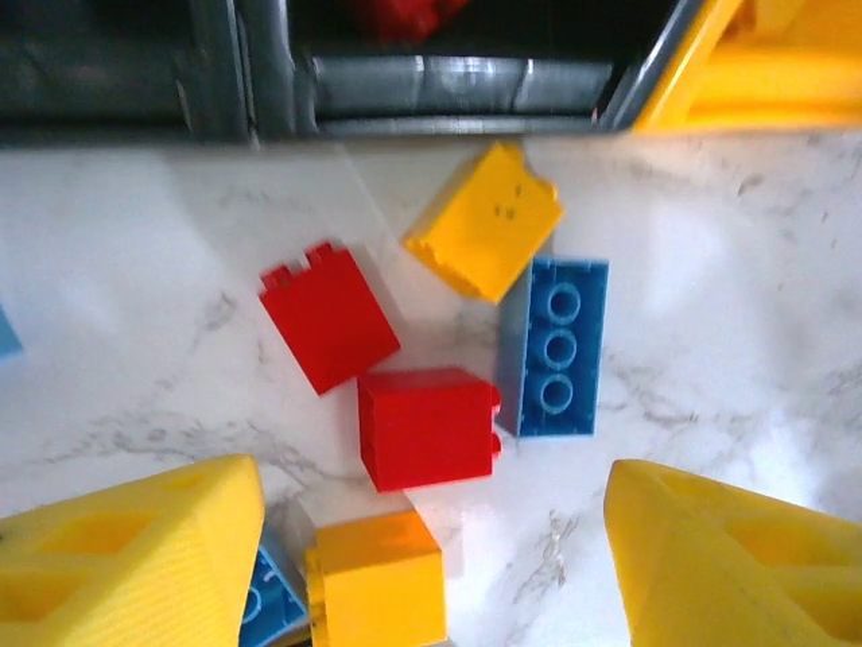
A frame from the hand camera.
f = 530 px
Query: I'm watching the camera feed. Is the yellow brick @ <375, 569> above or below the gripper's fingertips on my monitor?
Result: Below.
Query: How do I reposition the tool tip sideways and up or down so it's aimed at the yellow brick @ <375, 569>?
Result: Left 1.8 centimeters, down 7.5 centimeters.
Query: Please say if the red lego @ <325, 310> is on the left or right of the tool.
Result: Left.
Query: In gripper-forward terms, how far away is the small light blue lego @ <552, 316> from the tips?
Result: 9.3 centimeters.
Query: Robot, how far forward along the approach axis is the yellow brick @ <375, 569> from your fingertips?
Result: 3.5 centimeters.
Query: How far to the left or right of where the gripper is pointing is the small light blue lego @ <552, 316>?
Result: Right 4.0 centimeters.
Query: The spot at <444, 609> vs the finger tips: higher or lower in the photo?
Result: Lower.
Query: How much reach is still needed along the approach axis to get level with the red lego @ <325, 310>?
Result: 7.8 centimeters.
